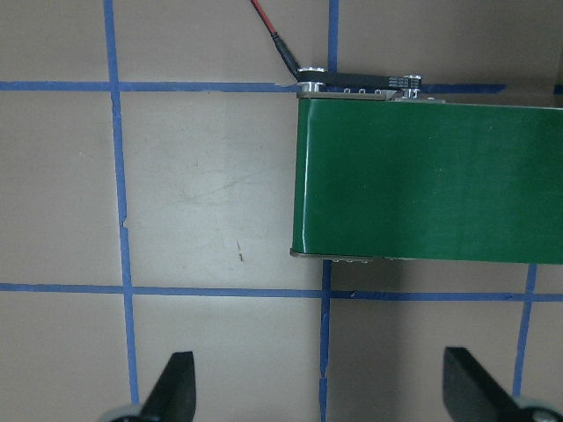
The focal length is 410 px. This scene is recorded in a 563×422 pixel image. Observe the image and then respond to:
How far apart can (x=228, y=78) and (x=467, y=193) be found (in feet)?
0.896

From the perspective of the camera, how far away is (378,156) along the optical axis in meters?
0.385

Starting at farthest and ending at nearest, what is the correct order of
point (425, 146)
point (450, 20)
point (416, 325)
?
point (416, 325), point (450, 20), point (425, 146)

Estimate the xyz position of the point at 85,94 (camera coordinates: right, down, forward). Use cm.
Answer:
(-21.9, -13.1, 45.0)

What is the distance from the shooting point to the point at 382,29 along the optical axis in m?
0.429

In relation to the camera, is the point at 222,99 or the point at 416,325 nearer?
the point at 222,99

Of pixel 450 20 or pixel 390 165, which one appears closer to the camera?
pixel 390 165

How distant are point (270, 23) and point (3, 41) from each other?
11.45 inches

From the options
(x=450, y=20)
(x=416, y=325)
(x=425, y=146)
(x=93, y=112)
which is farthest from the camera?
(x=416, y=325)

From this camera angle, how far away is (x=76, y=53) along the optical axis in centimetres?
44.1

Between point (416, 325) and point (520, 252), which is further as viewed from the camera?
point (416, 325)

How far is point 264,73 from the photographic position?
1.445ft

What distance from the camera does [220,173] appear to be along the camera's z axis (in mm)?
464

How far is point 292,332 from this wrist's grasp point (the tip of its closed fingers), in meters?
0.352

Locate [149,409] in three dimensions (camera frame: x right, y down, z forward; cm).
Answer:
(-3.6, 5.4, 11.1)

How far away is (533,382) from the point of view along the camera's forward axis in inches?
19.89

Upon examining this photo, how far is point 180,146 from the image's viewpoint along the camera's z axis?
0.459 m

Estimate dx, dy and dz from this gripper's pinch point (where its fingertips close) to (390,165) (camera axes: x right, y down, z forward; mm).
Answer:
(88, -102, 226)

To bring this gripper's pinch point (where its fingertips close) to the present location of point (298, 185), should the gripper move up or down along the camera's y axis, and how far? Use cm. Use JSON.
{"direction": "up", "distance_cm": 8.4}

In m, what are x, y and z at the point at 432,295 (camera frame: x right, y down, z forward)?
(0.176, 0.099, 0.485)

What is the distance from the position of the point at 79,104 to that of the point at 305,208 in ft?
0.917

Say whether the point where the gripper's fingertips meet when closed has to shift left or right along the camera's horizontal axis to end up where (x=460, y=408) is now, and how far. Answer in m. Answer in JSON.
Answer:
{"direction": "right", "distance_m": 0.044}

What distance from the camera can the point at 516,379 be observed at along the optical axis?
504 mm

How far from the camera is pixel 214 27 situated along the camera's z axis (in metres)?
0.432

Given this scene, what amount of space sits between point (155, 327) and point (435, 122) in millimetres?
395

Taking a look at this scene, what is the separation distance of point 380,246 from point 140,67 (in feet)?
1.042

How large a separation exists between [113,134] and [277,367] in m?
0.341
